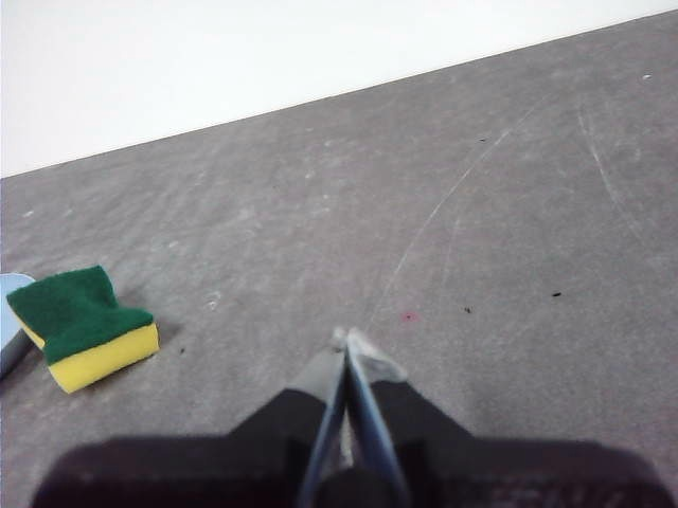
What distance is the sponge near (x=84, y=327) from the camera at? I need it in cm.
Approx. 31.7 cm
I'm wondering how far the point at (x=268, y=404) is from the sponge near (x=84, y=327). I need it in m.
Approx. 0.279 m
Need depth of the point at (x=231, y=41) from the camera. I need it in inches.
Approx. 27.6 in
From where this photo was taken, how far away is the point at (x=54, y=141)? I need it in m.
Approx. 0.789 m
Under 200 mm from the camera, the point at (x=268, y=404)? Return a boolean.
True
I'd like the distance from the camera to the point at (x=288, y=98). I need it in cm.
Approx. 74.5 cm
